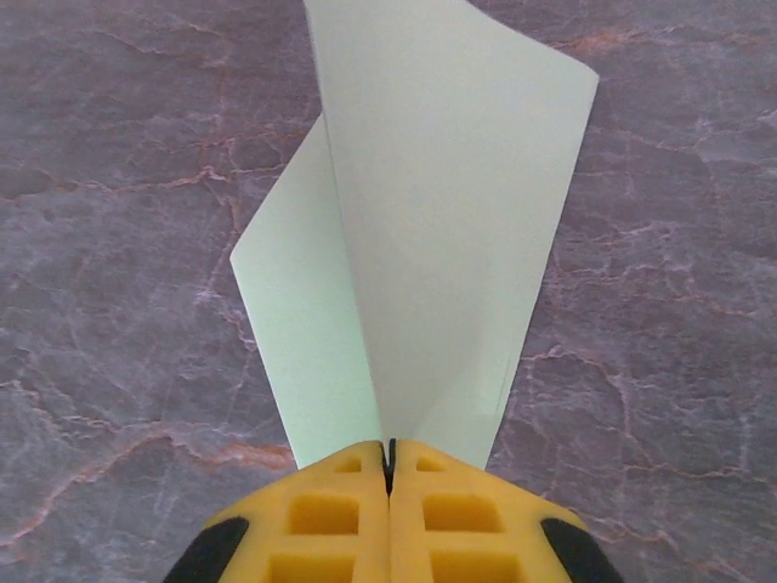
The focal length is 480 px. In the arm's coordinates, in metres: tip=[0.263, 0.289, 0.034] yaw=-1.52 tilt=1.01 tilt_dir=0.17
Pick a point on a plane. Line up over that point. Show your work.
Plane: at (437, 219)
Spot straight below the gripper: (410, 482)
Error right in the image: about 0.010 m
Error up in the image: about 0.075 m
Image right, in the arm's axes = (cos(yaw), sin(yaw)) = (cos(-1.52), sin(-1.52)) = (0.051, -0.999)
Image up, in the arm's axes = (-sin(yaw), cos(yaw)) = (0.999, 0.051)
Move = error right * image right + error up * image up = 0.010 * (0.051, -0.999) + 0.075 * (0.999, 0.051) = (0.075, -0.006) m
Target = tip + move = (0.263, 0.289) + (0.075, -0.006) = (0.338, 0.283) m
Length of the move = sqrt(0.075^2 + (-0.006)^2) = 0.075 m
Lined up before moving (within 0.02 m)? 0.075 >= 0.02, so no
